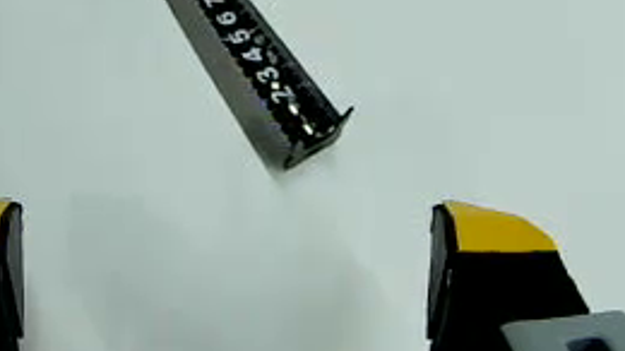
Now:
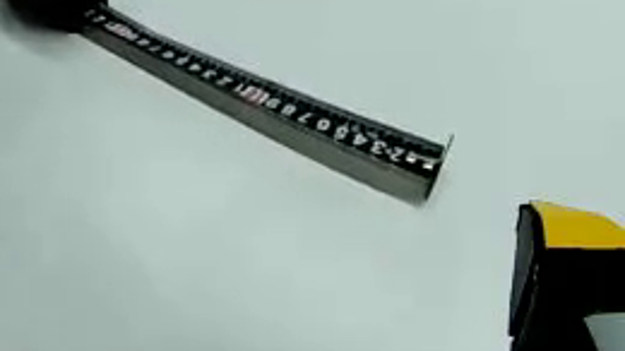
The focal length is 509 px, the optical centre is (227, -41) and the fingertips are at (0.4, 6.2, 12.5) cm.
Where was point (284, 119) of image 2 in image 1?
out of view
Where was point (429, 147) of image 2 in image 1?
[324, 107]
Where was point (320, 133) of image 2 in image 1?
[217, 26]
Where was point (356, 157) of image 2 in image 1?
[237, 73]
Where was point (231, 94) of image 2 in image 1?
out of view
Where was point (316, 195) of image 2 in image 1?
[182, 98]
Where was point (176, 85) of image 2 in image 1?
out of view
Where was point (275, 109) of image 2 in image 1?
out of view
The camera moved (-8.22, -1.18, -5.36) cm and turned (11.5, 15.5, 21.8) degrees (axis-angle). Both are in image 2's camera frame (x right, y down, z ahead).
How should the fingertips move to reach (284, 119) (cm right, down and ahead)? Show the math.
In image 1: out of view, so can't triangulate
Estimated depth ≈ 24.2 cm
Right of the camera ≈ 2.8 cm
Down from the camera ≈ 7.9 cm
From the fingertips = (right, down, depth) - fingertips = (2.8, 7.9, 24.2) - (0.4, 6.2, 12.5) = (2.4, 1.7, 11.7) cm
Between the fingers? no
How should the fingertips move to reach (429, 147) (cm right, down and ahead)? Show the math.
In image 1: (324, 107)
Lens distortion: too large to triangulate
Estimated depth ≈ 21.6 cm
Right of the camera ≈ 9.6 cm
Down from the camera ≈ 8.8 cm
From the fingertips = (right, down, depth) - fingertips = (9.6, 8.8, 21.6) - (0.4, 6.2, 12.5) = (9.2, 2.6, 9.1) cm
Between the fingers? no
